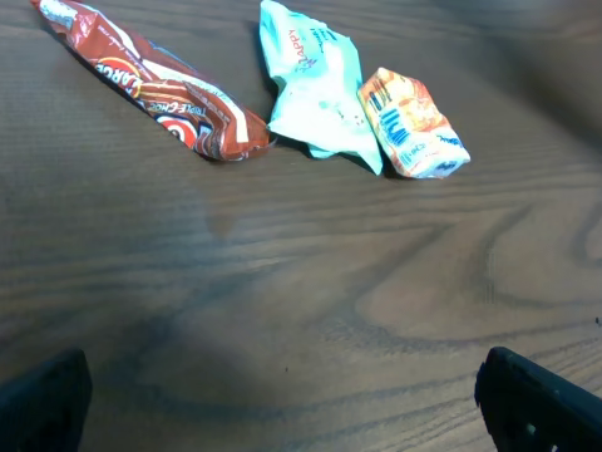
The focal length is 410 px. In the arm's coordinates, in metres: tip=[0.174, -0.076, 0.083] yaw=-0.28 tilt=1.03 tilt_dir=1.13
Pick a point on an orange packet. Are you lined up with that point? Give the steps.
Orange packet: pixel (411, 123)
Spot straight below the gripper: (217, 418)
Offset right in the picture ≈ 0.101 m
Offset up in the picture ≈ 0.167 m
Picture right, in the arm's axes = (cos(yaw), sin(yaw)) = (cos(-0.28), sin(-0.28)) = (0.961, -0.276)
Picture up, in the arm's axes = (-sin(yaw), cos(yaw)) = (0.276, 0.961)
Move = offset right × picture right + offset up × picture up = 0.101 × (0.961, -0.276) + 0.167 × (0.276, 0.961) = (0.143, 0.133) m
Goal = tip + move = (0.174, -0.076) + (0.143, 0.133) = (0.317, 0.057) m
Distance to move = √(0.143² + 0.133²) = 0.195 m
Lined up (within 0.02 m)? 0.195 ≥ 0.02, so no
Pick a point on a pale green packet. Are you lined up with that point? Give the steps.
Pale green packet: pixel (315, 77)
Spot straight below the gripper: (217, 418)
Offset right in the picture ≈ 0.039 m
Offset up in the picture ≈ 0.196 m
Picture right, in the arm's axes = (cos(yaw), sin(yaw)) = (cos(-0.28), sin(-0.28)) = (0.961, -0.276)
Picture up, in the arm's axes = (-sin(yaw), cos(yaw)) = (0.276, 0.961)
Move = offset right × picture right + offset up × picture up = 0.039 × (0.961, -0.276) + 0.196 × (0.276, 0.961) = (0.092, 0.178) m
Goal = tip + move = (0.174, -0.076) + (0.092, 0.178) = (0.266, 0.102) m
Distance to move = √(0.092² + 0.178²) = 0.200 m
Lined up (within 0.02 m)? 0.200 ≥ 0.02, so no
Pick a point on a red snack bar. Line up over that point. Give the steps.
Red snack bar: pixel (148, 97)
Spot straight below the gripper: (217, 418)
Offset right in the picture ≈ -0.057 m
Offset up in the picture ≈ 0.158 m
Picture right, in the arm's axes = (cos(yaw), sin(yaw)) = (cos(-0.28), sin(-0.28)) = (0.961, -0.276)
Picture up, in the arm's axes = (-sin(yaw), cos(yaw)) = (0.276, 0.961)
Move = offset right × picture right + offset up × picture up = -0.057 × (0.961, -0.276) + 0.158 × (0.276, 0.961) = (-0.011, 0.168) m
Goal = tip + move = (0.174, -0.076) + (-0.011, 0.168) = (0.163, 0.092) m
Distance to move = √((-0.011)² + 0.168²) = 0.168 m
Lined up to begin with (within 0.02 m)? 0.168 ≥ 0.02, so no
